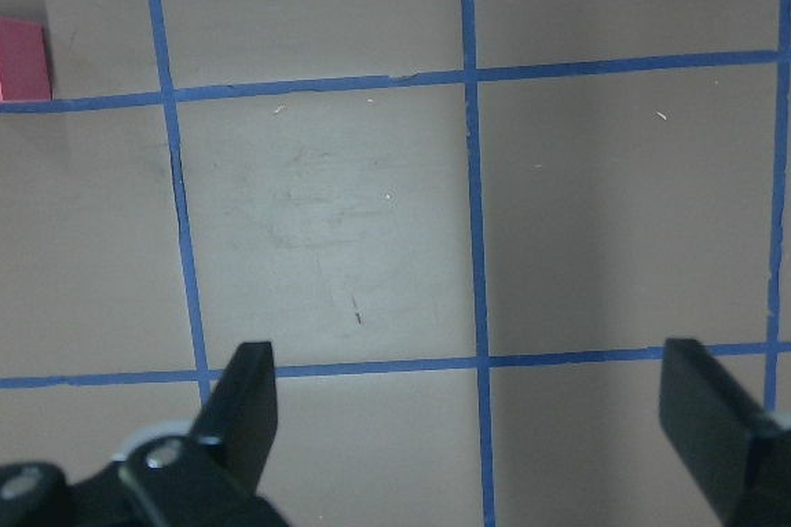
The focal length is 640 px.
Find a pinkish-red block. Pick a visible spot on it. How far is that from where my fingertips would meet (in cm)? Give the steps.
Where the fingertips would meet: pixel (467, 351), depth ≈ 15.9 cm
Pinkish-red block: pixel (7, 58), depth ≈ 46.1 cm
Ahead = object depth - fingertip depth = 46.1 - 15.9 = 30.2 cm
Right of the fingertips ≈ -30.9 cm
Down from the fingertips ≈ -13.7 cm
Total distance = sqrt(ahead^2 + right^2 + down^2) = sqrt(30.2^2 + (-30.9)^2 + (-13.7)^2) = 45.3 cm
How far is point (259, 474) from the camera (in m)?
0.13
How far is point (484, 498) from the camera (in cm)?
56.8
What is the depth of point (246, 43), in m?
0.50
